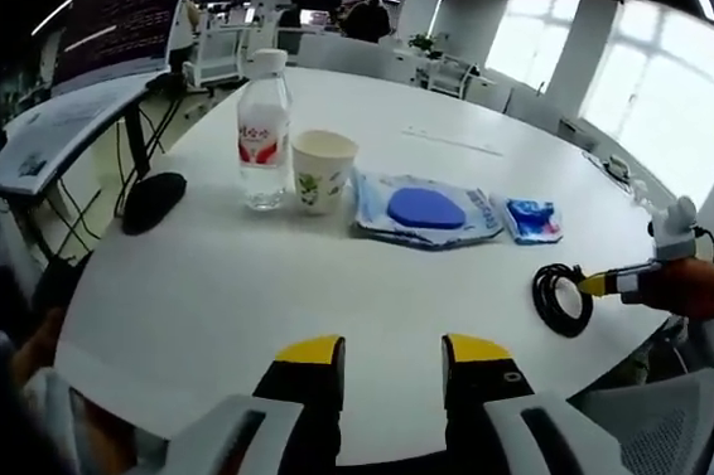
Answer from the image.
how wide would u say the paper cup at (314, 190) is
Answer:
around 0.060 metres
